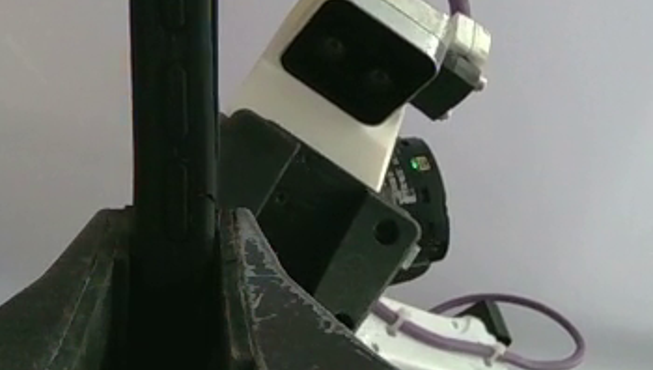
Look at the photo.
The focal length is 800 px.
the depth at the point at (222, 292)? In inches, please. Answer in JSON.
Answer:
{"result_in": 3.9}
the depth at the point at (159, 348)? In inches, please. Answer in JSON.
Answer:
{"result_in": 3.6}
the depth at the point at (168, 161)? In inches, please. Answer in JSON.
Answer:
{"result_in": 4.1}
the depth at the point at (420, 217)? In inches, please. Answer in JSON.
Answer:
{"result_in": 13.5}
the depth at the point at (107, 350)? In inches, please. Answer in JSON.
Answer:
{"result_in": 3.2}
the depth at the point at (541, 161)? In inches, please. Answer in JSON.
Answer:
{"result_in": 33.5}
